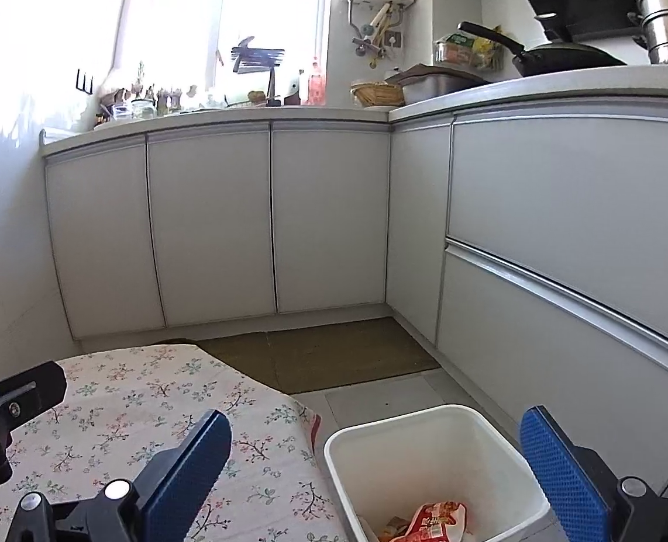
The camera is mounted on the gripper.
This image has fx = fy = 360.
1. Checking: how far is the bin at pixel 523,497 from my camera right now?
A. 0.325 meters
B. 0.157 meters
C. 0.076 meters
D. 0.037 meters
A.
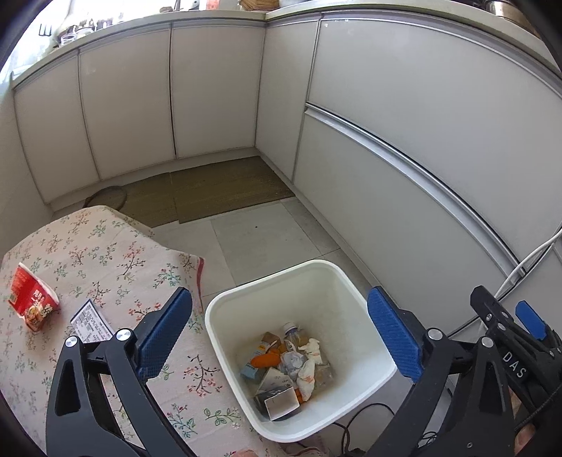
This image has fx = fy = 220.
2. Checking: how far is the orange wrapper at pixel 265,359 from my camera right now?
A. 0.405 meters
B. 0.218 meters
A.
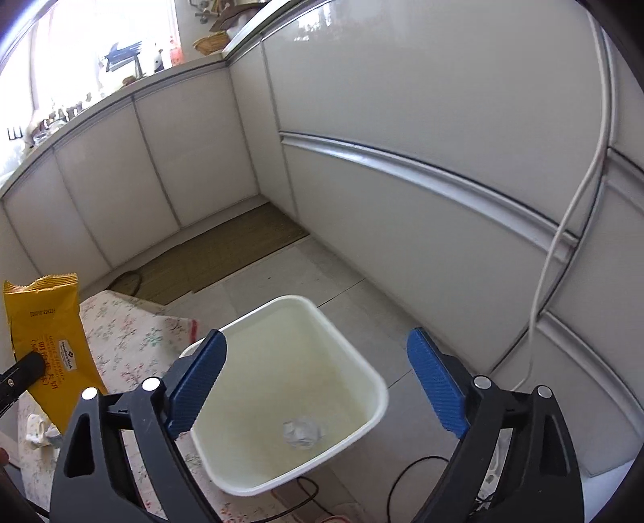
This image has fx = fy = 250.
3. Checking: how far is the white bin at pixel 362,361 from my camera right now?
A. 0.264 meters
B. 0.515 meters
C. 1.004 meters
A.
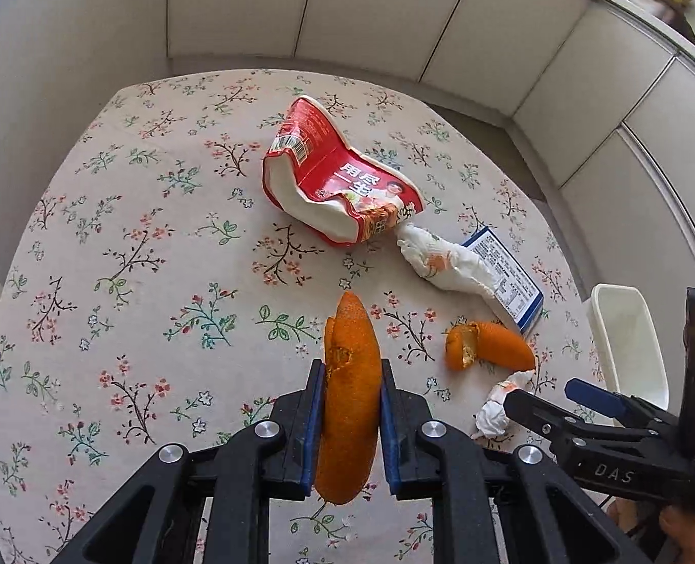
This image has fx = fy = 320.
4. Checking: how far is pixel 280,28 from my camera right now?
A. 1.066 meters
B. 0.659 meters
B.
